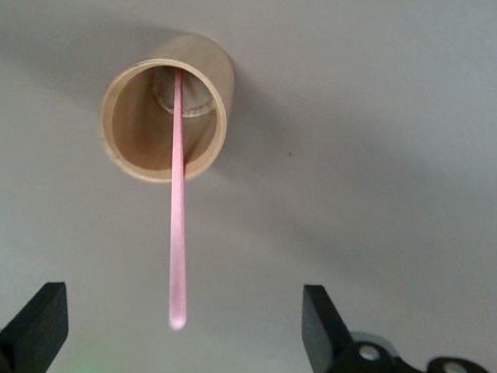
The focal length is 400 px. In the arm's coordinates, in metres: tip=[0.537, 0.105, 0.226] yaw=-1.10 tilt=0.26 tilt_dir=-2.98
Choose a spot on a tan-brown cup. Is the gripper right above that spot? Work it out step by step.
Tan-brown cup: pixel (136, 105)
Where the gripper would land: (221, 124)
Error right in the picture ≈ -0.061 m
Error up in the picture ≈ 0.036 m
Picture right, in the arm's axes = (cos(yaw), sin(yaw)) = (cos(-1.10), sin(-1.10)) = (0.454, -0.891)
Picture up, in the arm's axes = (-sin(yaw), cos(yaw)) = (0.891, 0.454)
Move = error right × picture right + error up × picture up = -0.061 × (0.454, -0.891) + 0.036 × (0.891, 0.454) = (0.004, 0.071) m
New position = tip + move = (0.537, 0.105) + (0.004, 0.071) = (0.541, 0.176) m
Distance to move = √(0.004² + 0.071²) = 0.071 m
Lined up (within 0.02 m)? 0.071 ≥ 0.02, so no
